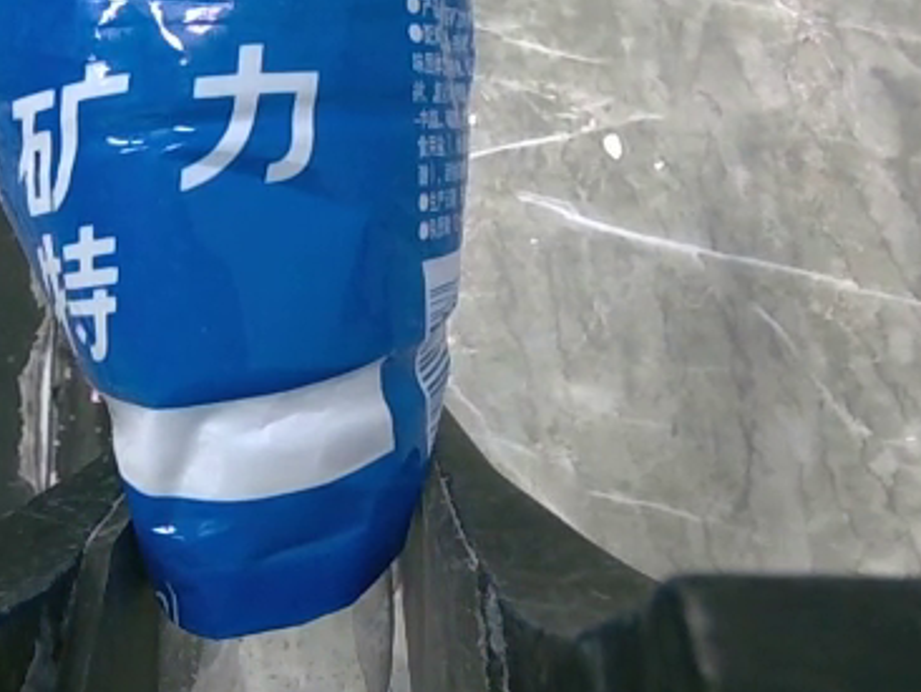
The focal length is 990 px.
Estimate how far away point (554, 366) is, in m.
0.30
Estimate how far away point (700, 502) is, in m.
0.28
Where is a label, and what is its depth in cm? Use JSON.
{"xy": [215, 129], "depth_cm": 8.7}
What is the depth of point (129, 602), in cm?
9.8
